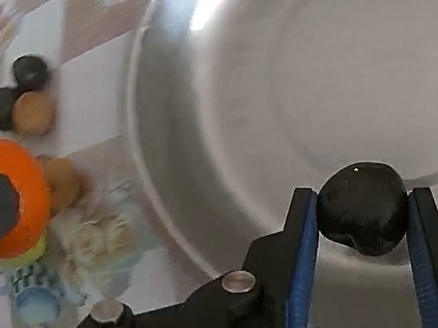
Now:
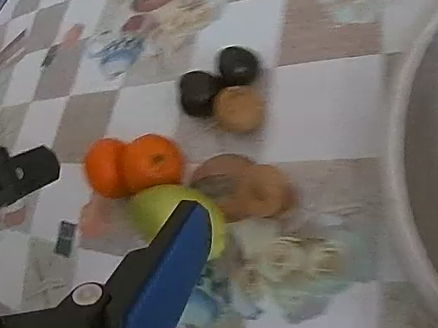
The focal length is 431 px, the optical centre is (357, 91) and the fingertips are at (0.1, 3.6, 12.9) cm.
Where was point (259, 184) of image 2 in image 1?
[49, 177]
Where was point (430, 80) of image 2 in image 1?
[162, 42]
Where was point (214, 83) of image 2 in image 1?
[13, 95]
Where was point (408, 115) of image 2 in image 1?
[141, 80]
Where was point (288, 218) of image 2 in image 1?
[86, 203]
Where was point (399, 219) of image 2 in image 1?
[139, 181]
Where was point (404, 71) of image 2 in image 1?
[137, 39]
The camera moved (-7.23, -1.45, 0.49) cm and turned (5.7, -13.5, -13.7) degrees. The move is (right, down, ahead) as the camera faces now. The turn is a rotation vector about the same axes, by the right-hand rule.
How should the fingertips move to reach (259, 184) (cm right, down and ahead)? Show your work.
Match in image 1: (49, 177)
Lens distortion: too large to triangulate
Depth by eye ≈ 19.7 cm
Right of the camera ≈ -4.6 cm
Down from the camera ≈ 4.4 cm
From the fingertips = (right, down, depth) - fingertips = (-4.6, 4.4, 19.7) - (0.1, 3.6, 12.9) = (-4.7, 0.8, 6.8) cm
Would the fingertips close on that exact spot? no
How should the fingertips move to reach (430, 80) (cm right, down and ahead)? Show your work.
Match in image 1: (162, 42)
Lens distortion: too large to triangulate
Depth by eye ≈ 20.0 cm
Right of the camera = (x - centre x) · depth / focal length = (430 - 357) · 20.0 / 431 = 3.4 cm
Down from the camera = (y - centre y) · depth / focal length = (80 - 91) · 20.0 / 431 = -0.5 cm
From the fingertips = (right, down, depth) - fingertips = (3.4, -0.5, 20.0) - (0.1, 3.6, 12.9) = (3.3, -4.1, 7.1) cm
Would the fingertips close on that exact spot? no
